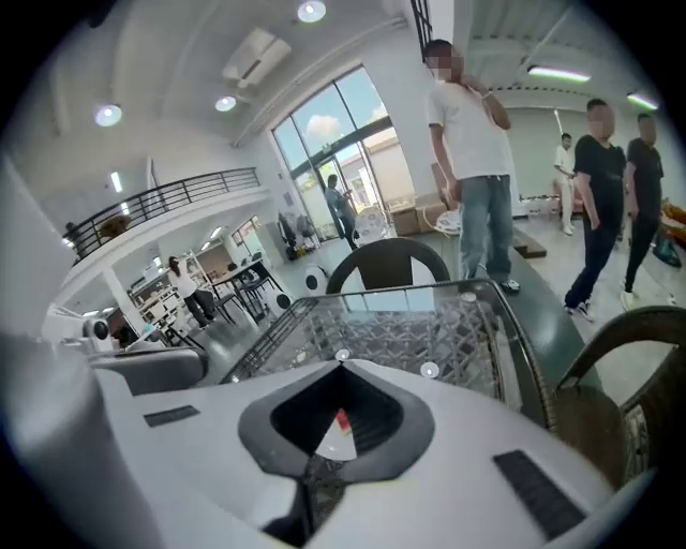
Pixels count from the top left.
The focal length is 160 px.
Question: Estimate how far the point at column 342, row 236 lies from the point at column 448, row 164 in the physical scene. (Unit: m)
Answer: About 4.071 m.

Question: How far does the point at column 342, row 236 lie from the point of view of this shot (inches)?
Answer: About 185.3 in.

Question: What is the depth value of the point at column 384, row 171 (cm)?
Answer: About 343.7 cm.

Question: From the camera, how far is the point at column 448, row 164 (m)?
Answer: About 0.731 m.

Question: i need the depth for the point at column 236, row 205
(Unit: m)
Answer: About 3.708 m.

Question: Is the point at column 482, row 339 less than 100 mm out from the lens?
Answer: No.

